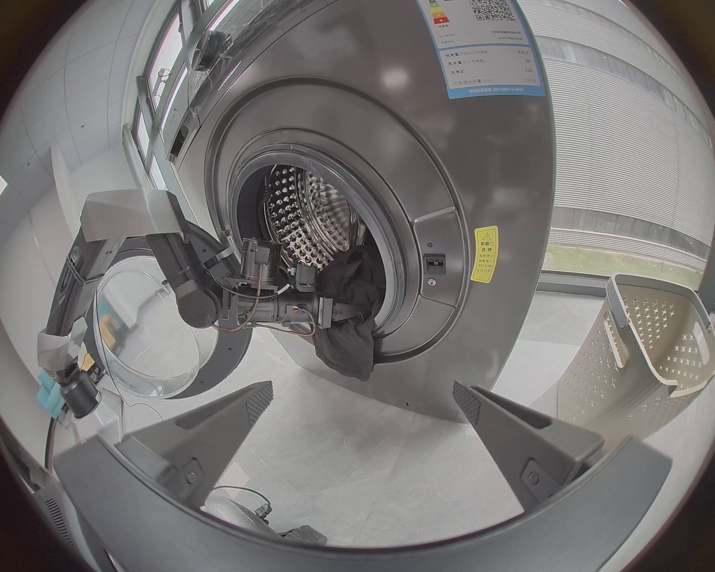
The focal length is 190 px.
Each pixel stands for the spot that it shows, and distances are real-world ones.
Tell me how far it is between point column 511, row 171 and point column 479, row 125.
~1.5 inches
Camera-to-point column 479, row 125 range?
~3.6 inches
So which is further, point column 509, row 380 or point column 224, row 298?
point column 509, row 380
Which one is more distant from the lens: point column 447, row 329 or point column 404, row 176?
point column 447, row 329
camera to point column 511, row 171 distance pls
~3.9 inches
How far away from the viewer does point column 416, row 289 sit?
~8.4 inches
